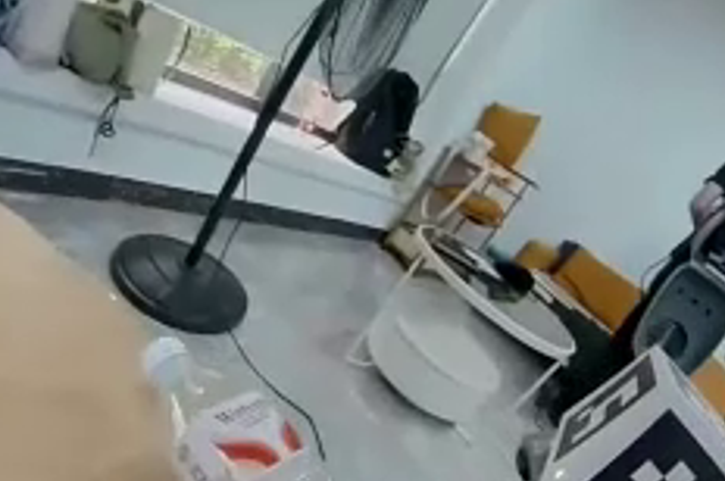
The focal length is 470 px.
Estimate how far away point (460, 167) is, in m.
2.49
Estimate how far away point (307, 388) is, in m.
1.25
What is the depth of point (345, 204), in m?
2.29
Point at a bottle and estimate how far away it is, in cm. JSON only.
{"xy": [235, 451], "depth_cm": 24.0}
